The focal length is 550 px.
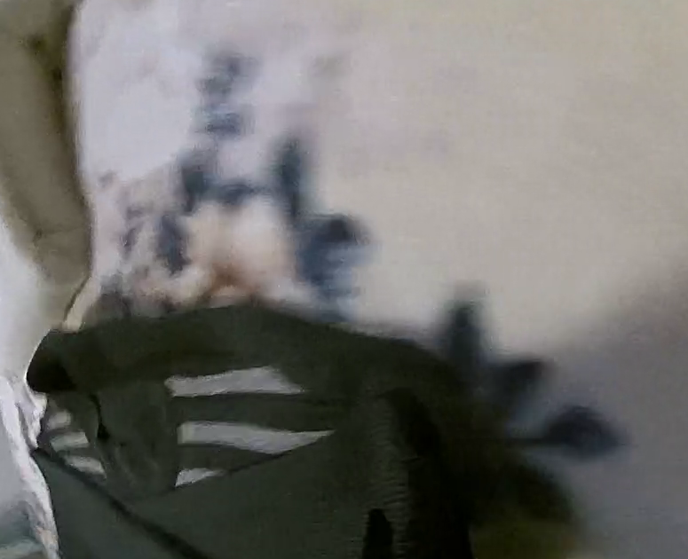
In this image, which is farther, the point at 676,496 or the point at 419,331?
the point at 419,331

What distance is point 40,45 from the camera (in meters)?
0.269

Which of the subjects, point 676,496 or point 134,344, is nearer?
point 676,496

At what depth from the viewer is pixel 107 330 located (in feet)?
0.775

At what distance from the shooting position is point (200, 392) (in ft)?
0.641

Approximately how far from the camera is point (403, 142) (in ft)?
0.396

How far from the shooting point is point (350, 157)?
13.2cm

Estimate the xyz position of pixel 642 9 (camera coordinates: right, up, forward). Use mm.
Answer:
(51, 52, 80)

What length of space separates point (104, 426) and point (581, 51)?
275mm

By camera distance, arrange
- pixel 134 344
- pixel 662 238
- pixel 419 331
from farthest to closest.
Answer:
pixel 134 344, pixel 419 331, pixel 662 238

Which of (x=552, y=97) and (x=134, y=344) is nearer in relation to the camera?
(x=552, y=97)

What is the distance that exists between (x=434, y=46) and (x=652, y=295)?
0.226ft

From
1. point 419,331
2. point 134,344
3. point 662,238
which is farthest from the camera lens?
point 134,344

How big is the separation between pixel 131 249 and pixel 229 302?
0.078 m

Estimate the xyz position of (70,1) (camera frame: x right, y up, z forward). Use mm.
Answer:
(-167, 174, 268)

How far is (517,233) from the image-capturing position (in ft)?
0.345

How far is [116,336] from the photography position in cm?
23.1

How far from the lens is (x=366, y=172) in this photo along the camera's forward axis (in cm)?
13.0

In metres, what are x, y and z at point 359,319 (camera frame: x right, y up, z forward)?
(0.004, -0.010, 0.138)

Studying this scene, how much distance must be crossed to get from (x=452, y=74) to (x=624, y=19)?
3.9 cm

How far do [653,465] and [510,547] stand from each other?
0.144ft

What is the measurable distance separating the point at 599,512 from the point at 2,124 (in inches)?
12.39

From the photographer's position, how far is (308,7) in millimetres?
134
